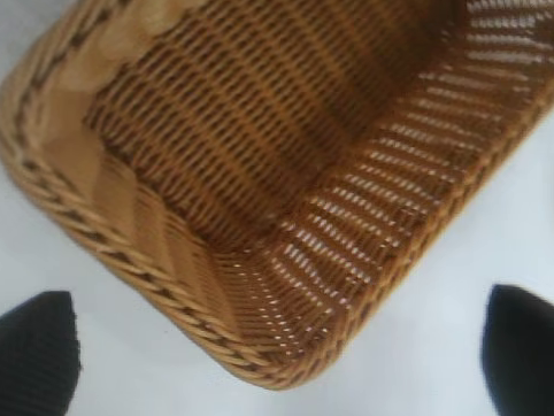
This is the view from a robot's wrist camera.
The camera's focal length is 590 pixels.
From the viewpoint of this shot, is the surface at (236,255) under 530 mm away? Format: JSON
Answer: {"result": true}
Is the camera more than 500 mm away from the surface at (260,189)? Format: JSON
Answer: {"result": false}
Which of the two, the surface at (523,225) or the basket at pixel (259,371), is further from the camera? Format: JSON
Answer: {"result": "surface at (523,225)"}
